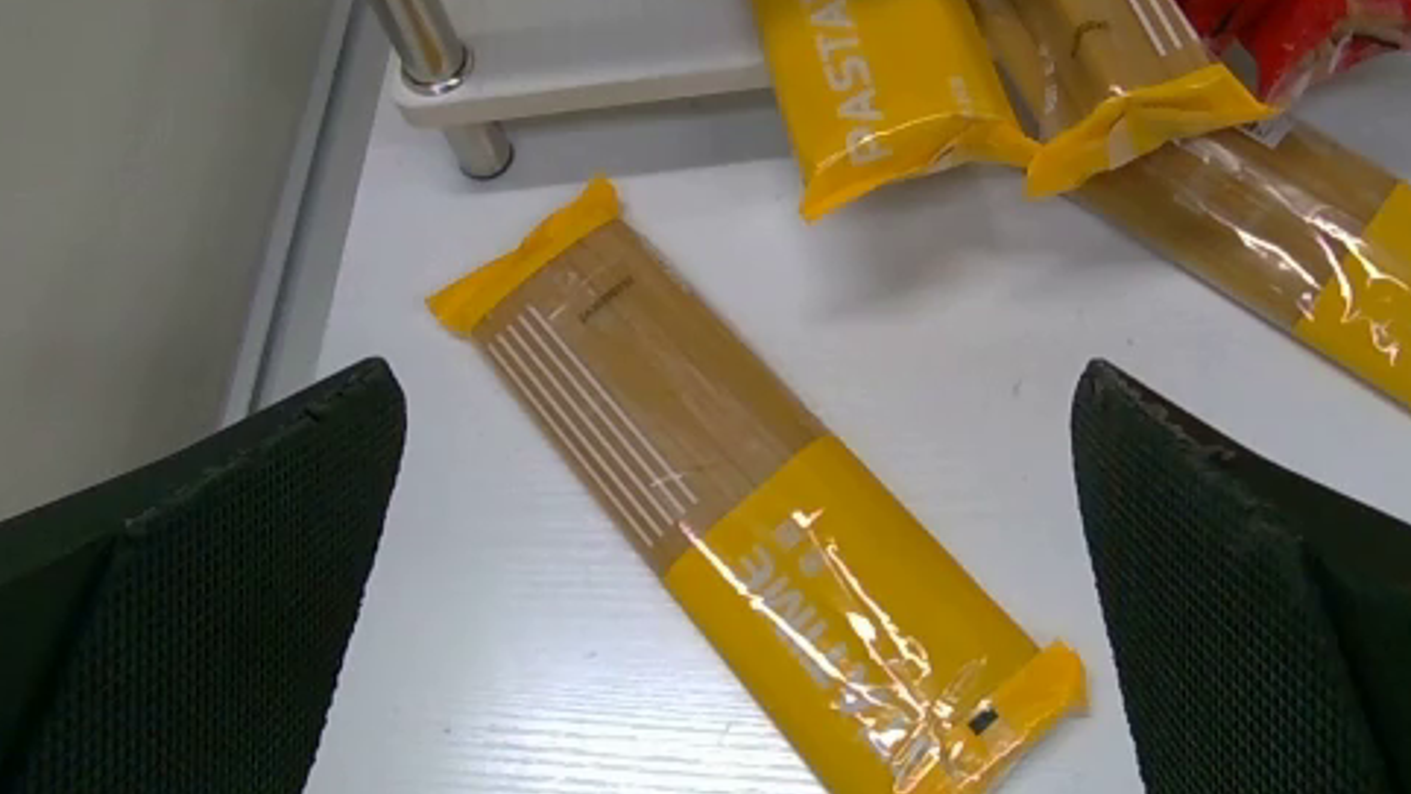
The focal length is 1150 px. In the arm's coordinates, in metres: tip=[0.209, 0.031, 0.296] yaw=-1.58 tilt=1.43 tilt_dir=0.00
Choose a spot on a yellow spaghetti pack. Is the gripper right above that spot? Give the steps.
Yellow spaghetti pack: pixel (903, 684)
Spot straight below the gripper: (812, 723)
Error right in the picture ≈ 0.030 m
Error up in the picture ≈ 0.011 m
Picture right, in the arm's axes = (cos(yaw), sin(yaw)) = (cos(-1.58), sin(-1.58)) = (-0.009, -1.000)
Picture up, in the arm's axes = (-sin(yaw), cos(yaw)) = (1.000, -0.009)
Move = error right × picture right + error up × picture up = 0.030 × (-0.009, -1.000) + 0.011 × (1.000, -0.009) = (0.011, -0.030) m
Goal = tip + move = (0.209, 0.031) + (0.011, -0.030) = (0.220, 0.001) m
Distance to move = √(0.011² + (-0.030)²) = 0.032 m
Lined up (within 0.02 m)? 0.032 ≥ 0.02, so no
